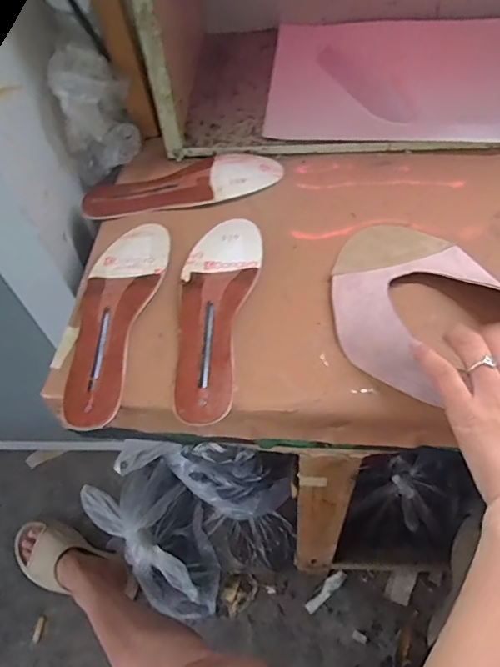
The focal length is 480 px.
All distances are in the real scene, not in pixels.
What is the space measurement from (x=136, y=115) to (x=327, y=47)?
303 millimetres

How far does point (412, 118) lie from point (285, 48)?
234 mm

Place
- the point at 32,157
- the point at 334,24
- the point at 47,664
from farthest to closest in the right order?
1. the point at 47,664
2. the point at 334,24
3. the point at 32,157

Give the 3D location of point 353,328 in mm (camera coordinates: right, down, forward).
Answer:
(92, -4, 427)

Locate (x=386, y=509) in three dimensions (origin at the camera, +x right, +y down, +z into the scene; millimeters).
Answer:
(263, 341, 933)

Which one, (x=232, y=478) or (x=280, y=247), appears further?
(x=232, y=478)

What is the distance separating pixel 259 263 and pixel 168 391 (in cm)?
15.4

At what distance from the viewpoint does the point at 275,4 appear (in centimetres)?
74.3

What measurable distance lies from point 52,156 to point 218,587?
0.808m

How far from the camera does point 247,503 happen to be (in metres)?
0.889

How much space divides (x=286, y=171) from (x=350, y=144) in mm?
86

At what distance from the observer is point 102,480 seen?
1143mm

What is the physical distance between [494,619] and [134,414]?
0.310 m

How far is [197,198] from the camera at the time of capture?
1.766 feet

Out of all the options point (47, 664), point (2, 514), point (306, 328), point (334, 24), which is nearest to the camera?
point (306, 328)

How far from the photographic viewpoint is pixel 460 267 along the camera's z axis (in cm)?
46.3

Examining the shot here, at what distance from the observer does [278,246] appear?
0.502 m

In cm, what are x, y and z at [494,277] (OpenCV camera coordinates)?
(23.4, -5.4, 46.1)

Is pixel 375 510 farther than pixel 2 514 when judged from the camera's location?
No

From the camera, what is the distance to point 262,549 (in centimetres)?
91.1

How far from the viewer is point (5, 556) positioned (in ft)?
3.294

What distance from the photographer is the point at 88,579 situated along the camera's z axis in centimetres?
84.8

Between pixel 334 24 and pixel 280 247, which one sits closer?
pixel 280 247
